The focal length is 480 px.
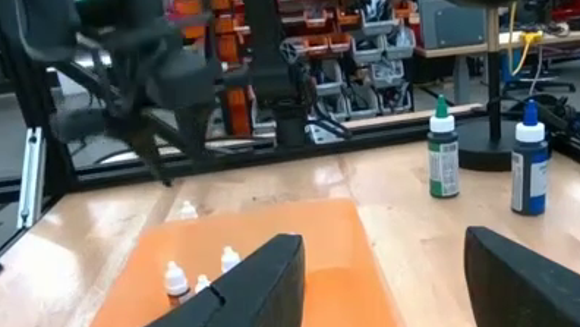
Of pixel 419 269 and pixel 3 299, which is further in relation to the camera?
pixel 3 299

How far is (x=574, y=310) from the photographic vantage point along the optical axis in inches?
2.46

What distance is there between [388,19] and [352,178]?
1.800 metres

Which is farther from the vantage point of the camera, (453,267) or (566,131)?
(566,131)

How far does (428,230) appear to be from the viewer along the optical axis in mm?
481

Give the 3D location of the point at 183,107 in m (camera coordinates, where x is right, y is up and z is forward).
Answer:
(-0.090, 0.048, 0.419)

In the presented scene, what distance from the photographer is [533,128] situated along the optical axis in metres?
0.452

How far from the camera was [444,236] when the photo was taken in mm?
466

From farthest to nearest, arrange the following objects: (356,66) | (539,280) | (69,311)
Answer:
(356,66)
(69,311)
(539,280)

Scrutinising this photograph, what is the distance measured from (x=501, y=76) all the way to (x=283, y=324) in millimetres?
638

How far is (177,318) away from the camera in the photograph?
0.065 meters

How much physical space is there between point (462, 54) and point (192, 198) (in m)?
2.050

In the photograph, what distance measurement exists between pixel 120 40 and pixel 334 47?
6.457ft

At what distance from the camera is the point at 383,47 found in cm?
227.5

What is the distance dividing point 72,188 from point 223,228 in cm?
43.6

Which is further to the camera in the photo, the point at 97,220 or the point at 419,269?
the point at 97,220

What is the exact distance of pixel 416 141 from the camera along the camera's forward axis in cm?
76.4

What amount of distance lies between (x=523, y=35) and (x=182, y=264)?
7.411 feet

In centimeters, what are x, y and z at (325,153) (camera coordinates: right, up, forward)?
(6.0, 1.7, 76.8)

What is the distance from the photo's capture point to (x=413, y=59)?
245.1cm

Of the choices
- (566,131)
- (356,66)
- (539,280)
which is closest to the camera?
(539,280)

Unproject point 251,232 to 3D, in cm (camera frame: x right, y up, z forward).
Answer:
(-3.4, -6.3, 44.1)

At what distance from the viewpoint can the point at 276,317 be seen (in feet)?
0.244
